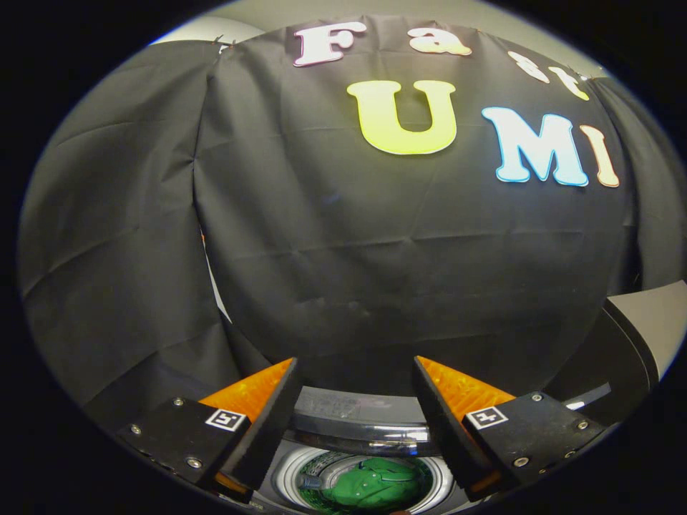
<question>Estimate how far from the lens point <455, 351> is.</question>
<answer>around 69.5 cm</answer>
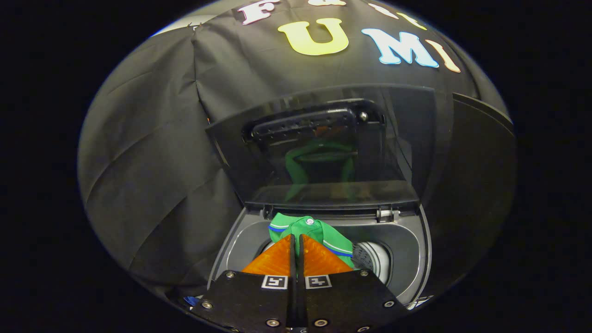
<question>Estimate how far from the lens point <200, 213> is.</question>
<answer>around 57.6 cm</answer>
